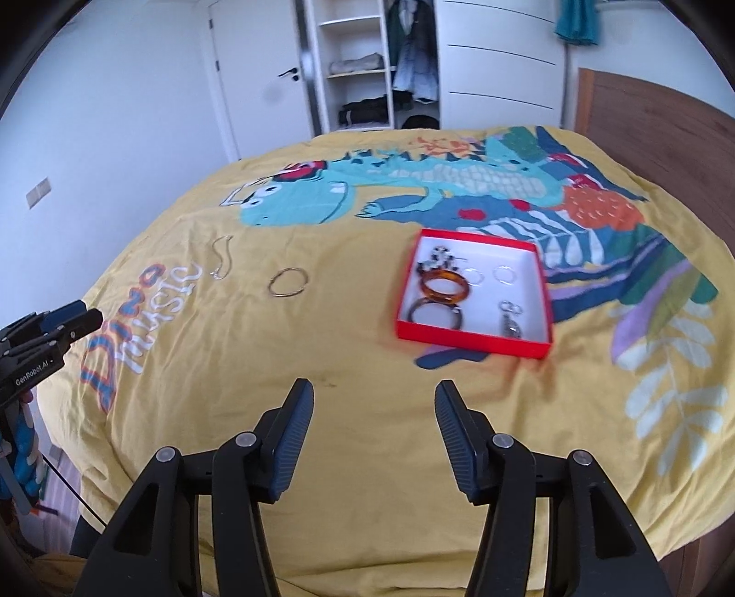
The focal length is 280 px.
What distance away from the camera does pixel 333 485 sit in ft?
0.809

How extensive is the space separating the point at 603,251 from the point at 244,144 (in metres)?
2.607

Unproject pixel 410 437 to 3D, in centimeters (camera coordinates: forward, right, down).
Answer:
(27.5, 3.8, 12.9)

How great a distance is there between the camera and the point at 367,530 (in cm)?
21.3

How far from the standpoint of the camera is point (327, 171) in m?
0.795

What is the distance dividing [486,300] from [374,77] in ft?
6.046

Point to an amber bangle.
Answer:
(443, 286)

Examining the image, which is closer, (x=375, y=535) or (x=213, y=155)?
(x=375, y=535)

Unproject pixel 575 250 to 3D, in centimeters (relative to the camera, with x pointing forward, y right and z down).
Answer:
(43.8, 38.9, -12.3)

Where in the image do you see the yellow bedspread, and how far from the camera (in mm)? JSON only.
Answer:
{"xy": [349, 436], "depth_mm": 282}

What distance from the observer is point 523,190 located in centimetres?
62.5

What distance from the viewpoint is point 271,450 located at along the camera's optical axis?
2.77 inches

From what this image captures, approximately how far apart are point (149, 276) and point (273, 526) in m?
0.642

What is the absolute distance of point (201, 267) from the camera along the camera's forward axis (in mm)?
531

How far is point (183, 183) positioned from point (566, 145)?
234.6 centimetres

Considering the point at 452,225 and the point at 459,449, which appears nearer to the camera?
the point at 459,449

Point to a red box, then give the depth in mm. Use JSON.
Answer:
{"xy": [478, 342], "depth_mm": 329}

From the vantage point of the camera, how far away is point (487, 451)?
71mm

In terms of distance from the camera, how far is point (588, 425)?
24.0 centimetres

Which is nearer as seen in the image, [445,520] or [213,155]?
[445,520]

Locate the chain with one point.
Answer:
(222,262)
